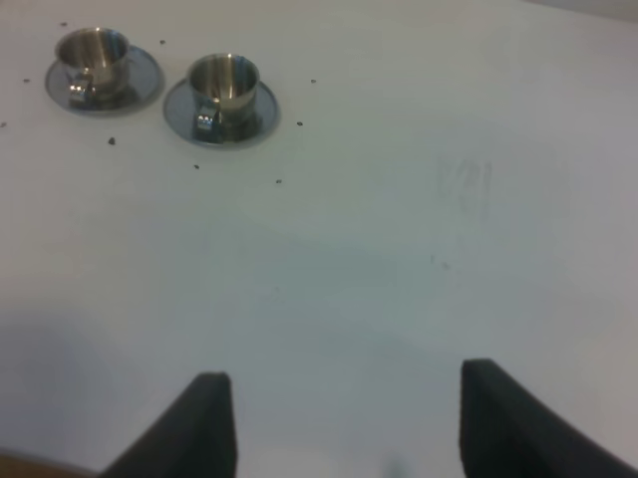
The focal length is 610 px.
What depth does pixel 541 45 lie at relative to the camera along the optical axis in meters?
0.665

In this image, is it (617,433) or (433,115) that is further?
(433,115)

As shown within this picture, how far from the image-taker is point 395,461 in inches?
14.44

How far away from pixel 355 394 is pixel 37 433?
7.54 inches

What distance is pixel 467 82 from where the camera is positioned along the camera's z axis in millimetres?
612

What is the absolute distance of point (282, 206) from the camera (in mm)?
488

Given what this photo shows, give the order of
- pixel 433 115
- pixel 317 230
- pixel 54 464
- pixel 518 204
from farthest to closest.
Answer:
pixel 433 115, pixel 518 204, pixel 317 230, pixel 54 464

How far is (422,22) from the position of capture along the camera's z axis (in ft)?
2.209

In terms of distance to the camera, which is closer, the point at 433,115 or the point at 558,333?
the point at 558,333

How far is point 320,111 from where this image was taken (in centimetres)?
56.5

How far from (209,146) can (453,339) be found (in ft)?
0.851

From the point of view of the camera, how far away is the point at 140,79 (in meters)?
0.560

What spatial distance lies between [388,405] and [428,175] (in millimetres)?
216

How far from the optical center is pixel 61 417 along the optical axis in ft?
1.204

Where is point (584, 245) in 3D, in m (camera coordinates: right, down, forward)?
(0.210, 0.004, 0.489)

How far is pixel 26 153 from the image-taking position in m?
0.499

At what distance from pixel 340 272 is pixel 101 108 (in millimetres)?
261

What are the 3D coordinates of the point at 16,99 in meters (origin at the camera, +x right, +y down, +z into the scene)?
(-0.268, -0.124, 0.539)

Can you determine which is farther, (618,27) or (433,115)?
(618,27)

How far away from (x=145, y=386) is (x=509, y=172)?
1.145 feet

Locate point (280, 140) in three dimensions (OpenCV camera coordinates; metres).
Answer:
(-0.036, -0.088, 0.536)

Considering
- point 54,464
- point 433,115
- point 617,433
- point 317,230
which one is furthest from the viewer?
point 433,115

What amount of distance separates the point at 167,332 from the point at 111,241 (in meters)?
0.091
